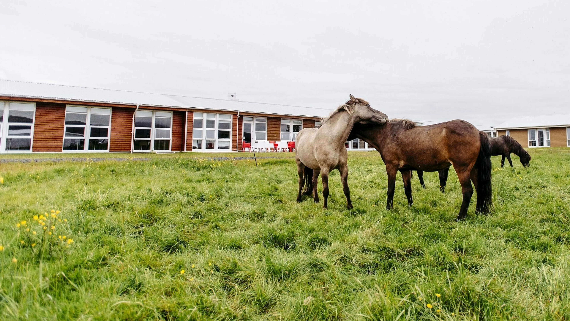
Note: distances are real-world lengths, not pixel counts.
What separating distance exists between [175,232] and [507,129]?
43.8 metres

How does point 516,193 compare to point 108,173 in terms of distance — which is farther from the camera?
point 108,173

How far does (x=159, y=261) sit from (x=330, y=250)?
1.84m

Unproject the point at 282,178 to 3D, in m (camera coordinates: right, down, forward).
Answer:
(-0.06, 0.53, 7.46)

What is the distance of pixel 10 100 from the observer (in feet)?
48.1

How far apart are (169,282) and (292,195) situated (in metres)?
3.82

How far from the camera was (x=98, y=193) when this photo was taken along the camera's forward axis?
4938 millimetres

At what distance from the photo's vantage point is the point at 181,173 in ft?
25.0

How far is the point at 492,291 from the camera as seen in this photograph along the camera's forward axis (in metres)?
2.01

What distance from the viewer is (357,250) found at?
2.85 m

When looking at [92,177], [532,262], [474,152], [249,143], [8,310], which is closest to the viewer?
[8,310]

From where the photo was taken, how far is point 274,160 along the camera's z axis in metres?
11.5

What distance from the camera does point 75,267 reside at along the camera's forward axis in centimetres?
232

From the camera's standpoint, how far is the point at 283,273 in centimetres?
237

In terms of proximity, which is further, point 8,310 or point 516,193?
point 516,193

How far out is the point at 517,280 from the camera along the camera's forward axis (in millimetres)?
2172

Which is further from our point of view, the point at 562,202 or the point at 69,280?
the point at 562,202

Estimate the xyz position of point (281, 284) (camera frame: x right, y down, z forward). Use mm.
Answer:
(-30, 1106, 2211)

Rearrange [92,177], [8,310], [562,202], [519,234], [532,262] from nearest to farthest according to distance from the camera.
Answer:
[8,310], [532,262], [519,234], [562,202], [92,177]

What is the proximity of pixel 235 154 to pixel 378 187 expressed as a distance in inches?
463

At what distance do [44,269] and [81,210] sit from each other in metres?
2.29

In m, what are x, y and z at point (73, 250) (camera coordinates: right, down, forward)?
(-2.22, 0.94, 2.59)

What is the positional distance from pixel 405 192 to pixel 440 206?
66 centimetres
